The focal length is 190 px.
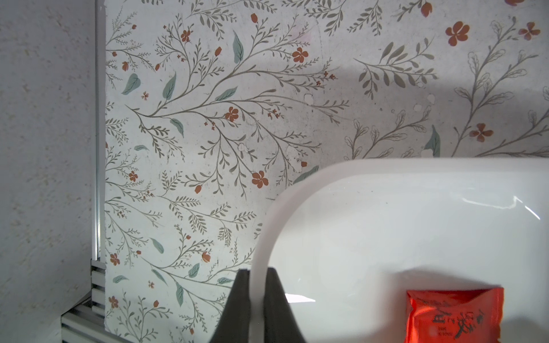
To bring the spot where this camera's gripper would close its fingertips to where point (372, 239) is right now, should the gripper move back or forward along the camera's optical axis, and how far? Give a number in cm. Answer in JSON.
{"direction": "forward", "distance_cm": 3.9}

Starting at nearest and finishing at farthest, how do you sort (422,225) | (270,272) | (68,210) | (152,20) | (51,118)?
(270,272), (422,225), (152,20), (51,118), (68,210)

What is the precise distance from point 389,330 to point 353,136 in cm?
15.2

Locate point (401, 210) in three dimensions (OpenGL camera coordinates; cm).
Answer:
(9.5, -2.6, -13.1)

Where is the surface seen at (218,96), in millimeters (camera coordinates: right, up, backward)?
(-52, 81, -226)

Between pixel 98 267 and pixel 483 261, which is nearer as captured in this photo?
pixel 483 261

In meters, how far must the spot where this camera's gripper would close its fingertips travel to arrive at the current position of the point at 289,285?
0.041

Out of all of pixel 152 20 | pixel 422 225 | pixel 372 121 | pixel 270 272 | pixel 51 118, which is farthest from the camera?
pixel 51 118

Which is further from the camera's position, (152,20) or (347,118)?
(152,20)

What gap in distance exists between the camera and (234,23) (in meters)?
0.215

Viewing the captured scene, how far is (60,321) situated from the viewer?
316 mm

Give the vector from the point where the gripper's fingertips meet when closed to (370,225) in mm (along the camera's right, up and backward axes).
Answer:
(74, 15, -37)

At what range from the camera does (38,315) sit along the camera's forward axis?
29.1 centimetres

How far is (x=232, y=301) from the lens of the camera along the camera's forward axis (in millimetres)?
64

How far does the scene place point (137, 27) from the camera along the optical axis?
25.3 cm

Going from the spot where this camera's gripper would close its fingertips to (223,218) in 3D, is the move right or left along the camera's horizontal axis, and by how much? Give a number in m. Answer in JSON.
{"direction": "left", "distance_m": 0.047}

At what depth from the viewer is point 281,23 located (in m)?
0.200

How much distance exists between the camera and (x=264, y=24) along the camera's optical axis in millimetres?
205

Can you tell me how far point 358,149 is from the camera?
0.186m

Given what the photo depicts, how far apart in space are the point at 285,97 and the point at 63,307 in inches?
18.45

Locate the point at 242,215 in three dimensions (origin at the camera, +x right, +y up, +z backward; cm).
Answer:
(-2.3, -4.9, -22.6)

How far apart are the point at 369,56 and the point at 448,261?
0.171 metres

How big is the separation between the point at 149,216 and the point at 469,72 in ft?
1.213

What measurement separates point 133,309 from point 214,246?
175mm

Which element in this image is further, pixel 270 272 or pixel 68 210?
pixel 68 210

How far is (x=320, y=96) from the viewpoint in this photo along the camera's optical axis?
0.194m

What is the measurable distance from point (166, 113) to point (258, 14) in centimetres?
15.5
